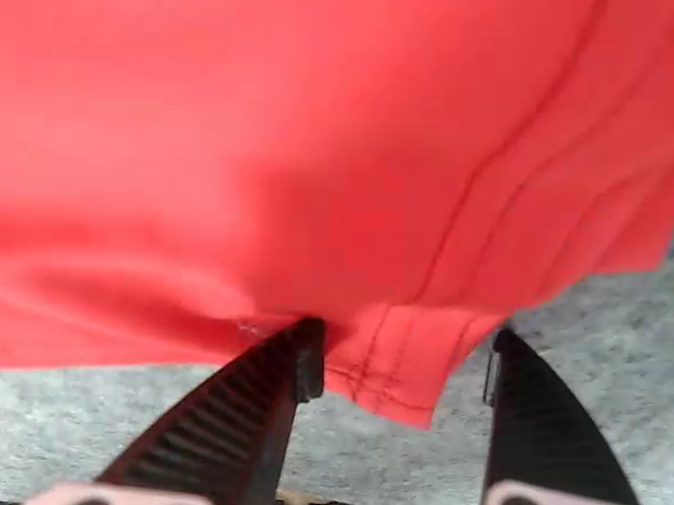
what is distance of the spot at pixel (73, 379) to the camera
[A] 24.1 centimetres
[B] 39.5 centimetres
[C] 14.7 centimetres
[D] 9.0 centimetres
[C] 14.7 centimetres
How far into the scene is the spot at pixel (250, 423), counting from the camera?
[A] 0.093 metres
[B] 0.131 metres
[A] 0.093 metres
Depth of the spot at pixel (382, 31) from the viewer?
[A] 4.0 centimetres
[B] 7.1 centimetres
[B] 7.1 centimetres
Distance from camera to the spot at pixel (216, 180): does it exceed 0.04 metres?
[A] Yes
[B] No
[A] Yes
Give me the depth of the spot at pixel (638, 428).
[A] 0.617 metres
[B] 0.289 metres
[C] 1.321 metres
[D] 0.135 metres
[D] 0.135 metres
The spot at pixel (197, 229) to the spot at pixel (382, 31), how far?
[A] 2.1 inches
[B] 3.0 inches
[A] 2.1 inches
